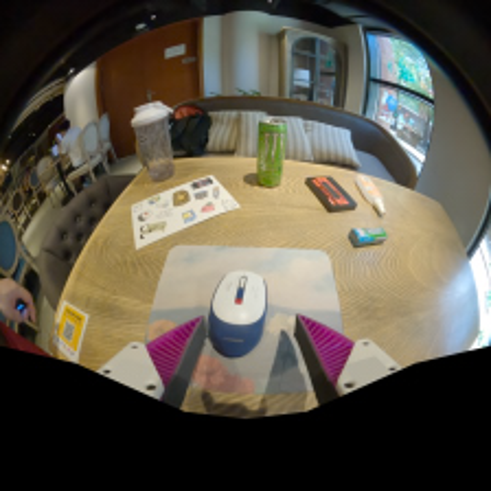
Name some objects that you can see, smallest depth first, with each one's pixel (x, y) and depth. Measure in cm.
1. mouse pad: [272, 378], 18.0 cm
2. white and blue computer mouse: [237, 312], 19.4 cm
3. green and blue battery: [360, 237], 29.3 cm
4. clear plastic cup: [150, 123], 32.6 cm
5. green can: [270, 156], 36.2 cm
6. white sticker sheet: [169, 211], 37.3 cm
7. black and red cassette tape: [334, 198], 37.3 cm
8. striped pillow: [332, 145], 96.8 cm
9. striped pillow: [297, 145], 98.9 cm
10. striped pillow: [248, 121], 104.4 cm
11. black backpack: [189, 134], 105.1 cm
12. striped pillow: [222, 134], 110.3 cm

